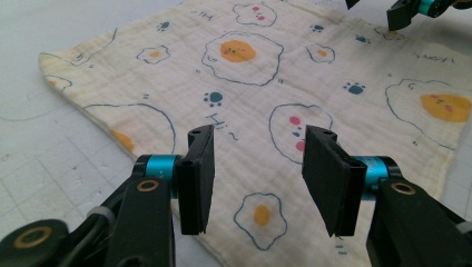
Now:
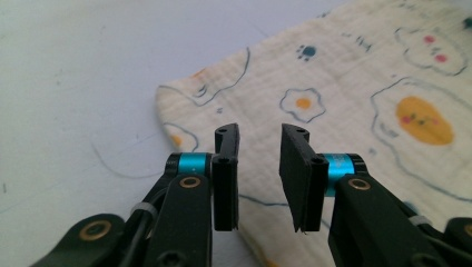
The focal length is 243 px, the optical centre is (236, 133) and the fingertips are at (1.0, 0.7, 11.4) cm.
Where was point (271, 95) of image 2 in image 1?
[131, 52]
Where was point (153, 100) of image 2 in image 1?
[37, 65]
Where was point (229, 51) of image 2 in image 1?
[101, 31]
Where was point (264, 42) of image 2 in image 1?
[130, 24]
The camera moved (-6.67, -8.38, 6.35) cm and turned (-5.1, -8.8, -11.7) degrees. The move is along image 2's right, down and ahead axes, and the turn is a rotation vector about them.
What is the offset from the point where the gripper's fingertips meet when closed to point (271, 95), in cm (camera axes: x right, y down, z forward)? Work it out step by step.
In image 1: (131, 52)
Lens distortion: small
Corrected for the turn = (131, 52) rotated by (5.1, 8.8, 11.7) degrees = (190, 16)
Shift in x = 190 − 271 = -81 px
Pixels from centre = 190 − 236 = -46 px
Depth = (focal length × move right − pixels from centre × move ahead) / shift = (243 × (-6.67) − (-46) × 6.35) / (-81) = (-1620.81 − (-292.1)) / (-81) = -1328.71 / (-81) = 16.4 cm
Right of the camera = (x − centre x) × depth / focal length = (271 − 236) × 16.4 / 243 = 2.4 cm
Down from the camera = (y − centre y) × depth / focal length = (95 − 133) × 16.4 / 243 = -2.6 cm
Offset = (right, down, depth) − fingertips = (2.4, -2.6, 16.4) − (1.0, 0.7, 11.4) = (1.4, -3.3, 5.0) cm
Between the fingers? no
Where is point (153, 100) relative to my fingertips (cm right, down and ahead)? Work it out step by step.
In image 1: (37, 65)
Lens distortion: small
Corrected for the turn = (37, 65) rotated by (5.1, 8.8, 11.7) degrees = (105, 16)
Shift in y = 16 − 100 = -84 px
Pixels from centre = 16 − 133 = -117 px
Depth = (focal length × move down − pixels from centre × move ahead) / shift = (243 × (-8.38) − (-117) × 6.35) / (-84) = (-2036.34 − (-742.95)) / (-84) = -1293.39 / (-84) = 15.4 cm
Right of the camera = (x − centre x) × depth / focal length = (153 − 236) × 15.4 / 243 = -5.3 cm
Down from the camera = (y − centre y) × depth / focal length = (100 − 133) × 15.4 / 243 = -2.1 cm
Offset = (right, down, depth) − fingertips = (-5.3, -2.1, 15.4) − (1.0, 0.7, 11.4) = (-6.3, -2.8, 4.0) cm
Between the fingers? no
